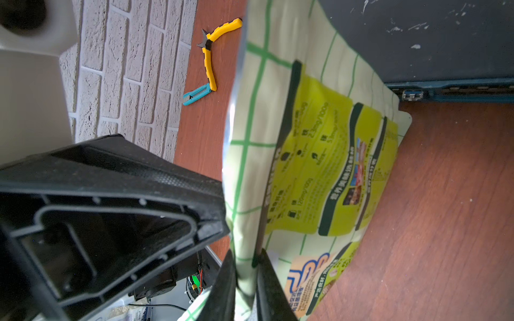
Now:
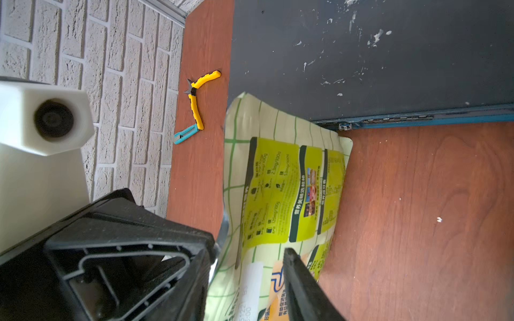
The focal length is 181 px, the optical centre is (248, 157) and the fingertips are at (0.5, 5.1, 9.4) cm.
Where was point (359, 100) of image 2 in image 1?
[447, 56]
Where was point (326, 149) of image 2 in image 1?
[386, 116]
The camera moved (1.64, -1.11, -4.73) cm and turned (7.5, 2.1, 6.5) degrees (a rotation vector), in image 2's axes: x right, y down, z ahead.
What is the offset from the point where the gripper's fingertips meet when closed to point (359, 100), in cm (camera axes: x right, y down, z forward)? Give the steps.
Match in image 1: (447, 56)
Lens distortion: small
Without the rotation = (447, 56) rotated by (-7.5, -2.1, -6.5) degrees = (411, 69)
Shift in x = 411 − 359 = 52 px
Pixels from centre = 411 − 248 = 163 px
Depth = (focal length × move right − pixels from centre × move ahead) ÷ shift = (181 × 1.64 − 163 × (-4.73)) ÷ 52 = (296.84 − (-770.99)) ÷ 52 = 1067.83 ÷ 52 = 20.5 cm
Right of the camera ≈ 12.6 cm
Down from the camera ≈ -6.0 cm
Offset = (right, down, depth) − fingertips = (12.6, -6.0, 20.5) − (0.5, 5.1, 9.4) = (12.1, -11.1, 11.1) cm
Is that point where the fingertips would close? no
